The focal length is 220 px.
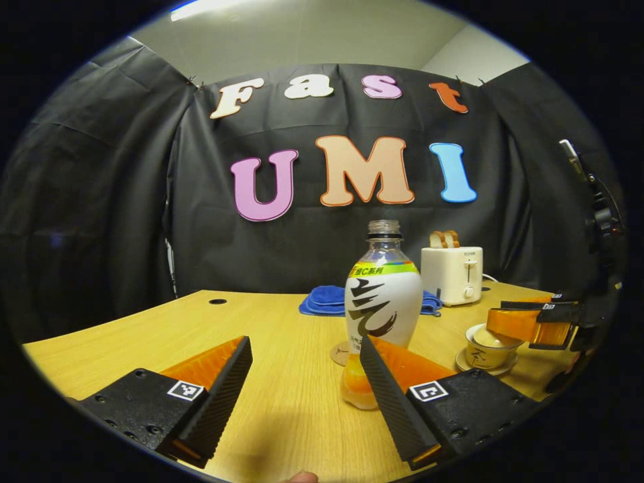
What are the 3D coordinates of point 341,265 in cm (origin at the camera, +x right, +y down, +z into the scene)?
(6.8, 9.7, 74.6)

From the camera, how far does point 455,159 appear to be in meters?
0.74

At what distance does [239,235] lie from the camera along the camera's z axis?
2.474 ft

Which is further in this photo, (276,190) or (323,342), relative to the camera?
(276,190)

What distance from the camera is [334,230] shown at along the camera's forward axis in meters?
0.75

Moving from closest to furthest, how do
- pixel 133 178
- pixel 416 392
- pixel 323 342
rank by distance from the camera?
pixel 416 392 < pixel 323 342 < pixel 133 178

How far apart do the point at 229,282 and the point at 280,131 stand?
2.319ft

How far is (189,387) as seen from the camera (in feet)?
0.20

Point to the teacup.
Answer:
[486, 355]

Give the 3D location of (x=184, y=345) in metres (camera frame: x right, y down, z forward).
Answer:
(-0.233, 0.203, 0.270)

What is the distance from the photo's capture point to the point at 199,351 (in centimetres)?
26.4

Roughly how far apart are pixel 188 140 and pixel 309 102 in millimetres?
588

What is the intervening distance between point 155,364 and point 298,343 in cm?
24.5

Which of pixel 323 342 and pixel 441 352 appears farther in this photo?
pixel 323 342

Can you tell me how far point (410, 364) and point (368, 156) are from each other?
802 mm

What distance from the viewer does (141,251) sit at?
0.67 m

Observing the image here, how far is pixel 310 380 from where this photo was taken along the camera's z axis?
218mm

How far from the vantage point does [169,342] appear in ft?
0.88

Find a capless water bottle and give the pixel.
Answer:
(382, 302)
